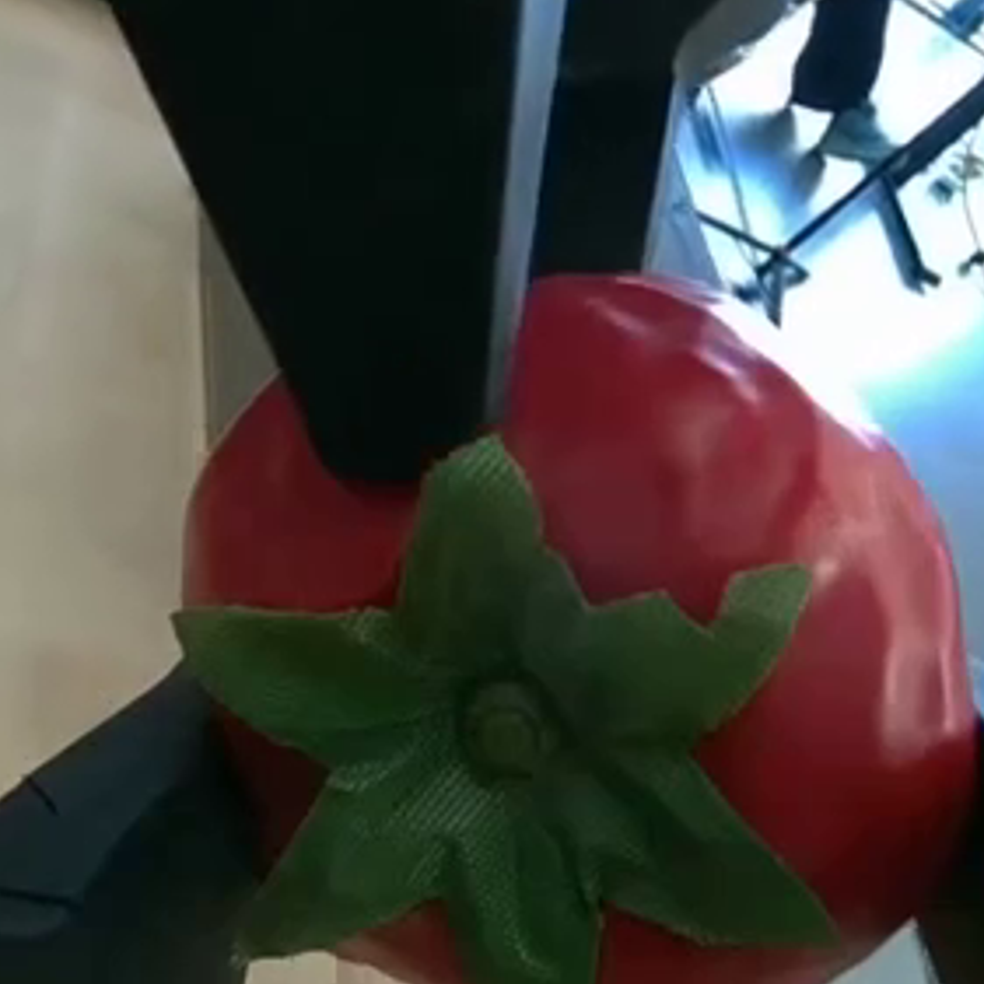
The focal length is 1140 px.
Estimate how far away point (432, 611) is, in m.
0.078
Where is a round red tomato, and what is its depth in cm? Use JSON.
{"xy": [705, 477], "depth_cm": 7.9}
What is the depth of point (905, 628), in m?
0.081
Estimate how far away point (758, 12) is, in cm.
15.4
